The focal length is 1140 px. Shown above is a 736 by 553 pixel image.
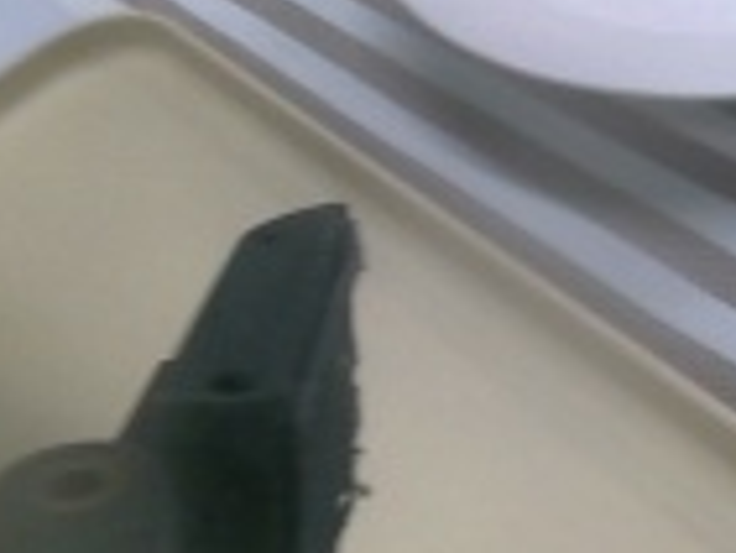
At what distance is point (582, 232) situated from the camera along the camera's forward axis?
258 mm

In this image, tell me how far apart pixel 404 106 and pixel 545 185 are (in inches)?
2.10

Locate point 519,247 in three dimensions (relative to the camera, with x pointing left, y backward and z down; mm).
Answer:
(-36, -262, -7)

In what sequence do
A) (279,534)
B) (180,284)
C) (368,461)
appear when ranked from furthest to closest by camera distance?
(180,284)
(368,461)
(279,534)

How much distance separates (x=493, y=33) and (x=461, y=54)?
50 mm

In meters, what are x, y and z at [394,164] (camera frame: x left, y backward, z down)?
(-0.007, -0.293, -0.029)

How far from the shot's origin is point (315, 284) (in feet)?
0.278

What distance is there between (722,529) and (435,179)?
119mm

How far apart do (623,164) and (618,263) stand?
0.100 feet

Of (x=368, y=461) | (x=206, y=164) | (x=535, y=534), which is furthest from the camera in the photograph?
(x=206, y=164)

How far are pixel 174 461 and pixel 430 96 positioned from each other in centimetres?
24.3

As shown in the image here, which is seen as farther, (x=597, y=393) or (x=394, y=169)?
(x=394, y=169)

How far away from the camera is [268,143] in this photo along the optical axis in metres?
0.307

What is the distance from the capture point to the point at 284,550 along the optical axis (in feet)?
0.240

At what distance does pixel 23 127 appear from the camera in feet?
1.148

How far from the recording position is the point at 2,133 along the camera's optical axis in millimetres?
350

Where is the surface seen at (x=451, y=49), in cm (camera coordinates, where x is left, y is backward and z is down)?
(-2.4, -31.4, -6.4)

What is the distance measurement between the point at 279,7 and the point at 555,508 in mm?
199

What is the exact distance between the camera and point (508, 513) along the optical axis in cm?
21.7

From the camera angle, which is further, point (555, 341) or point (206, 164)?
point (206, 164)

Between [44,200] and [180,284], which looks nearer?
[180,284]

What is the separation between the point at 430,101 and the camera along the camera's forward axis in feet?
0.996

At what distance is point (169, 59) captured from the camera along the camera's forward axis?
1.123ft
